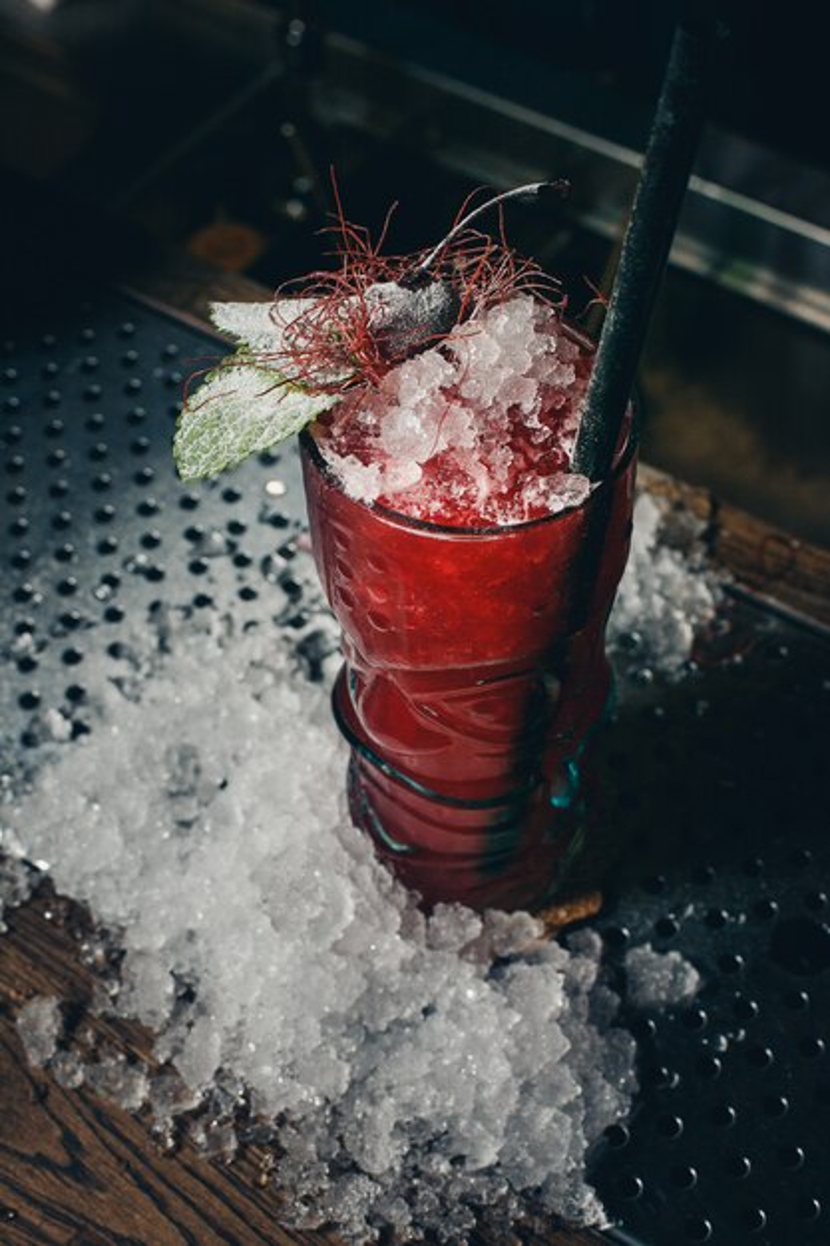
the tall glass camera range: 21.2 inches
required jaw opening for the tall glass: 3.1 inches
